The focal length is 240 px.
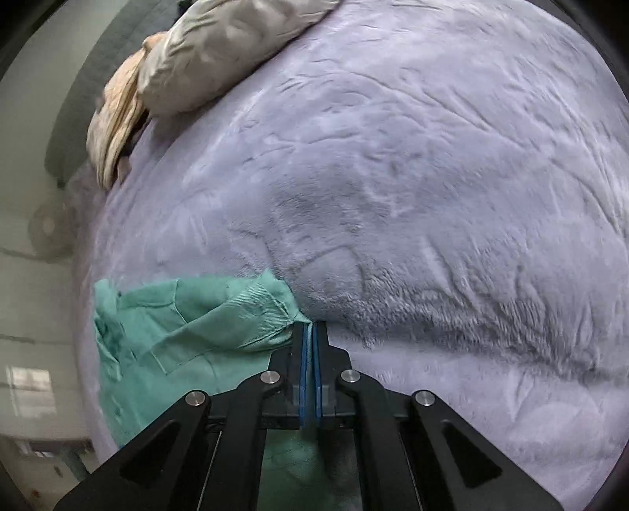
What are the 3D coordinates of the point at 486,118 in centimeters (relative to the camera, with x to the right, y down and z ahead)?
(7.7, -6.5, 6.9)

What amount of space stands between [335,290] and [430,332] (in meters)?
0.042

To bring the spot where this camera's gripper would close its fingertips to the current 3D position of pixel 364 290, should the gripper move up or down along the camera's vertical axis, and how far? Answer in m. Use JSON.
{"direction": "up", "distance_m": 0.028}

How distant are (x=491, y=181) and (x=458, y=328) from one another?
2.18 inches

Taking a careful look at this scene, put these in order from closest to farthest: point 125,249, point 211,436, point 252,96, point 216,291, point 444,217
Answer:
1. point 211,436
2. point 444,217
3. point 216,291
4. point 252,96
5. point 125,249

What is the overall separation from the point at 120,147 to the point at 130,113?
8.6 cm

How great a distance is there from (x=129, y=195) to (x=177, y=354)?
12.35 inches

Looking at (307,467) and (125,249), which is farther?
(125,249)

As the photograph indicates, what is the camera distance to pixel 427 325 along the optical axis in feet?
0.262

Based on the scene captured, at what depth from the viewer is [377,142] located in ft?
0.318

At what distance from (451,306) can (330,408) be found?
0.054 m

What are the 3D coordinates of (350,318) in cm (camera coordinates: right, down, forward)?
(1.6, 2.1, 9.7)

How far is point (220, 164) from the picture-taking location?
0.539ft

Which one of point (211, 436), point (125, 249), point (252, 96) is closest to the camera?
point (211, 436)

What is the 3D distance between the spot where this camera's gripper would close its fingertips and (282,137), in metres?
0.116

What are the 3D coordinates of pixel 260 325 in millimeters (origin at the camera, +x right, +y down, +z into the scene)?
(-22, 26, 105)

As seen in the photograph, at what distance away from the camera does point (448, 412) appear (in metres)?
0.054

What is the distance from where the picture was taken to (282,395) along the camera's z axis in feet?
0.230

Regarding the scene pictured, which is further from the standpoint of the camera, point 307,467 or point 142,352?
point 142,352

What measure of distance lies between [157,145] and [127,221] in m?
0.121

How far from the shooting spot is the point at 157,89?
0.591 ft

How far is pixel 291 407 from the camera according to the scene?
0.216 feet

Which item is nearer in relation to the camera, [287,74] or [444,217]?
[444,217]

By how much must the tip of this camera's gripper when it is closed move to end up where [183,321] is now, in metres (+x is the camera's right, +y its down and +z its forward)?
(-0.081, -0.002, 0.007)

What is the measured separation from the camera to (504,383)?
6.0 cm

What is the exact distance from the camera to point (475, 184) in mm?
70

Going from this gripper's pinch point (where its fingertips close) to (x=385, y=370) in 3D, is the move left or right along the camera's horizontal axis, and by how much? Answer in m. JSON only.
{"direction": "right", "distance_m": 0.029}
